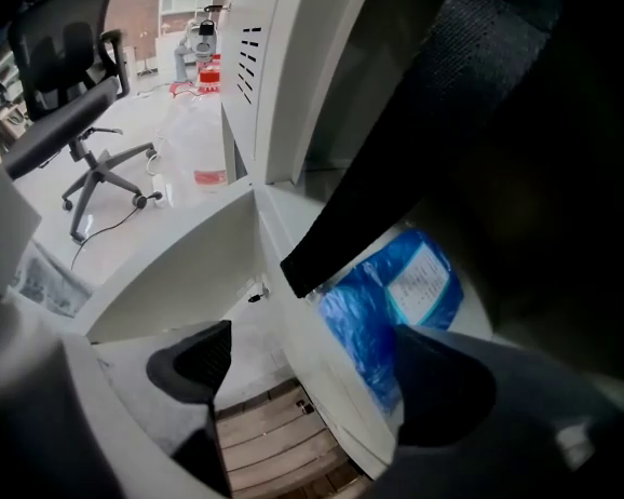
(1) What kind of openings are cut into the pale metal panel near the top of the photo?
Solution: Rows of short slots
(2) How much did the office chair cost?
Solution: I can't tell the chair's price from a photo.
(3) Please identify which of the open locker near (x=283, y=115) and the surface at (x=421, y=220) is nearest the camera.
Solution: The open locker near (x=283, y=115)
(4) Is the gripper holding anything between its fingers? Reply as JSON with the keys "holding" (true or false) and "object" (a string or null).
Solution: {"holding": false, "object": null}
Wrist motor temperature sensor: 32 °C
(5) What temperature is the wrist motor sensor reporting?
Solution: 32 °C
